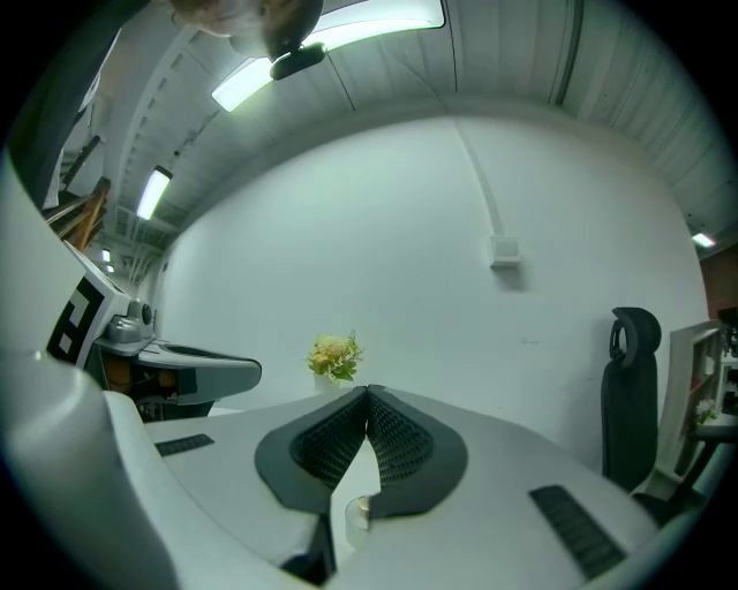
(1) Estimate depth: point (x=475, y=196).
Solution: approx. 517mm
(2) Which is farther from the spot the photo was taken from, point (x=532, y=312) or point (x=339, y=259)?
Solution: point (x=339, y=259)
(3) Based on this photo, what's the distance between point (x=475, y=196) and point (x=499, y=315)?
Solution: approx. 421mm
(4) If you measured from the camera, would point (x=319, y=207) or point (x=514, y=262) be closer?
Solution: point (x=514, y=262)
